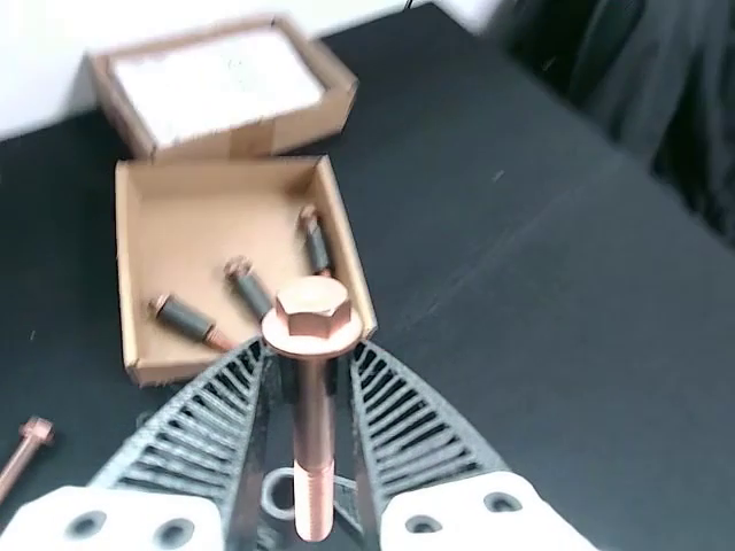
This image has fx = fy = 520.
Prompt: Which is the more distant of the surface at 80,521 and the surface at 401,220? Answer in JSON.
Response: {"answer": "surface at 401,220"}

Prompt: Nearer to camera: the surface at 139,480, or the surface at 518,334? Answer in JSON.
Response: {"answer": "surface at 139,480"}

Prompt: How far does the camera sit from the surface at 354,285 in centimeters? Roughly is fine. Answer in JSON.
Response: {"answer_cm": 41}

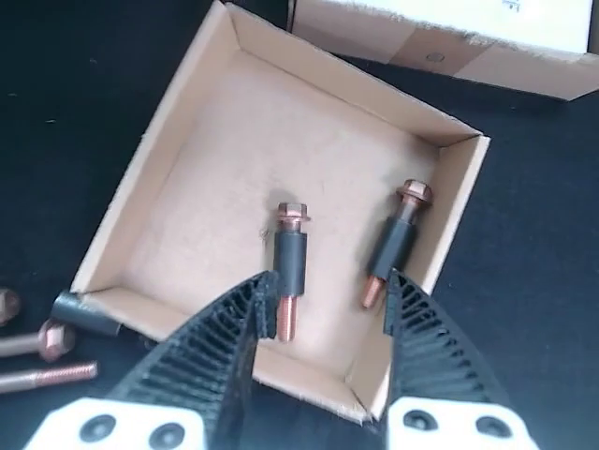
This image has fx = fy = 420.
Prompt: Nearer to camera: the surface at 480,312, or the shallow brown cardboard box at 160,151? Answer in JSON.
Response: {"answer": "shallow brown cardboard box at 160,151"}

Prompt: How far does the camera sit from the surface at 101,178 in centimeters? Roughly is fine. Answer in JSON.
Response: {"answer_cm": 24}

